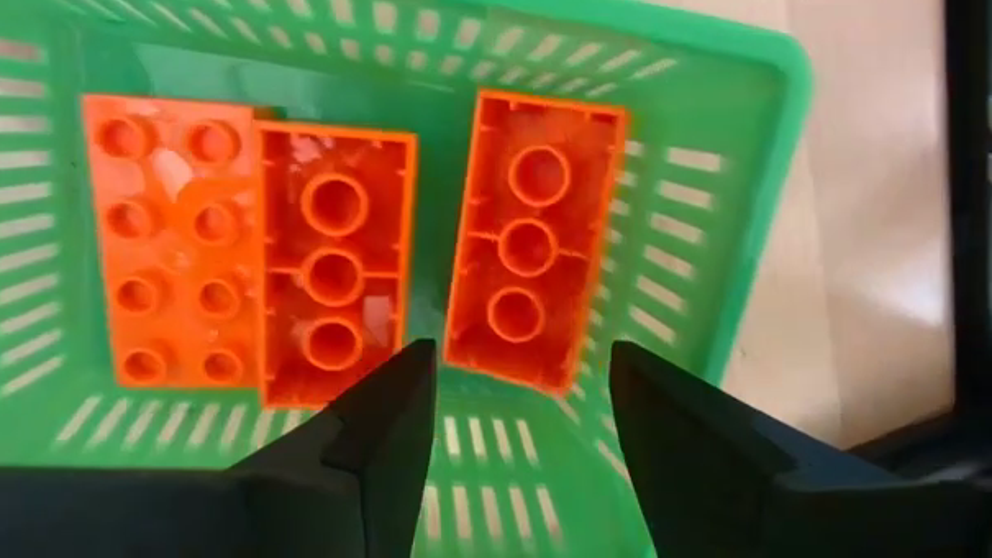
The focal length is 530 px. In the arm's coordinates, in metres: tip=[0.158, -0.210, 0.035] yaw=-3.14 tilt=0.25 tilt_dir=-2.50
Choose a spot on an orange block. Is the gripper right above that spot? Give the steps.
Orange block: at (545, 141)
Where the gripper would land: (510, 345)
Error right in the image ≈ 0.008 m
Error up in the image ≈ 0.044 m
Image right, in the arm's axes = (cos(yaw), sin(yaw)) = (cos(-3.14), sin(-3.14)) = (-1.000, -0.002)
Image up, in the arm's axes = (-sin(yaw), cos(yaw)) = (0.002, -1.000)
Move = error right × image right + error up × image up = 0.008 × (-1.000, -0.002) + 0.044 × (0.002, -1.000) = (-0.008, -0.044) m
Goal = tip + move = (0.158, -0.210) + (-0.008, -0.044) = (0.150, -0.254) m
Length of the move = √((-0.008)² + (-0.044)²) = 0.045 m
Lined up (within 0.02 m)? 0.045 ≥ 0.02, so no
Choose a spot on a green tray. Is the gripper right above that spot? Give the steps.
Green tray: at (356, 46)
Where the gripper would land: (510, 345)
Error right in the image ≈ -0.031 m
Error up in the image ≈ 0.065 m
Image right, in the arm's axes = (cos(yaw), sin(yaw)) = (cos(-3.14), sin(-3.14)) = (-1.000, -0.002)
Image up, in the arm's axes = (-sin(yaw), cos(yaw)) = (0.002, -1.000)
Move = error right × image right + error up × image up = -0.031 × (-1.000, -0.002) + 0.065 × (0.002, -1.000) = (0.031, -0.065) m
Goal = tip + move = (0.158, -0.210) + (0.031, -0.065) = (0.189, -0.275) m
Length of the move = √(0.031² + (-0.065)²) = 0.072 m
Lined up (within 0.02 m)? 0.072 ≥ 0.02, so no
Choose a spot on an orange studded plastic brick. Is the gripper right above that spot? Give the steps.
Orange studded plastic brick: at (169, 146)
Where the gripper would land: (510, 345)
Error right in the image ≈ -0.070 m
Error up in the image ≈ 0.044 m
Image right, in the arm's axes = (cos(yaw), sin(yaw)) = (cos(-3.14), sin(-3.14)) = (-1.000, -0.002)
Image up, in the arm's axes = (-sin(yaw), cos(yaw)) = (0.002, -1.000)
Move = error right × image right + error up × image up = -0.070 × (-1.000, -0.002) + 0.044 × (0.002, -1.000) = (0.070, -0.044) m
Goal = tip + move = (0.158, -0.210) + (0.070, -0.044) = (0.228, -0.254) m
Length of the move = √(0.070² + (-0.044)²) = 0.083 m
Lined up (within 0.02 m)? 0.083 ≥ 0.02, so no
